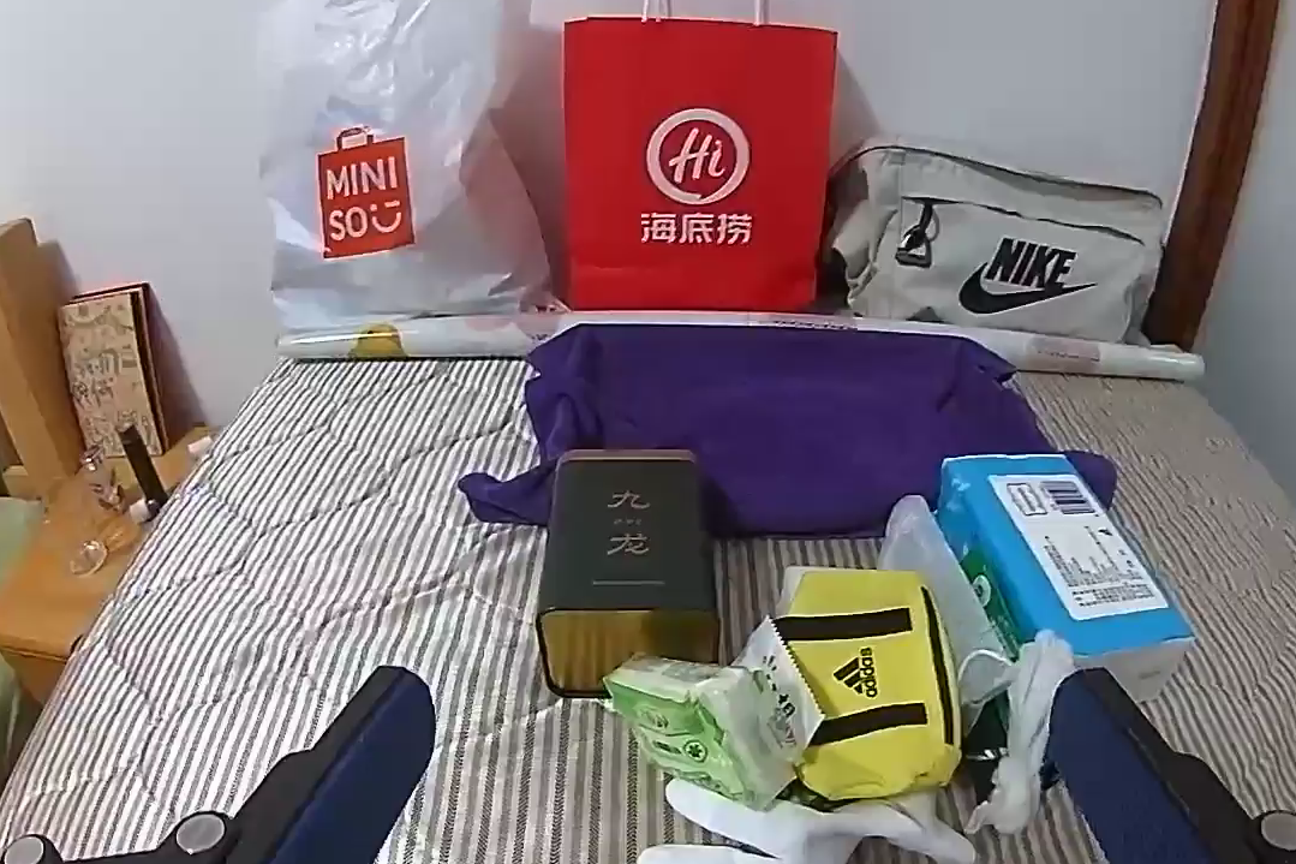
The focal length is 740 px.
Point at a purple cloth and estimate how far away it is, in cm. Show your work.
Location: (782, 422)
Opposite edges: (527, 419), (1048, 436)
Size in pixels = √((1048 − 527)² + (436 − 419)²) = 521 px
True size ≈ 36.4 cm
Depth = focal length × true size / size in pixels = 740 × 36.4 / 521 = 51.7 cm
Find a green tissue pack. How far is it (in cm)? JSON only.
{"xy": [698, 728], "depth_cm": 26.3}
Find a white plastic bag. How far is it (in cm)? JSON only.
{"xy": [386, 158], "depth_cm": 49.5}
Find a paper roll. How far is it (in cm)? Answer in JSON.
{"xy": [1106, 356], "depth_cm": 65.1}
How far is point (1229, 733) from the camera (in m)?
0.329
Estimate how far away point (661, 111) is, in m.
0.560
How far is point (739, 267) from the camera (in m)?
0.647
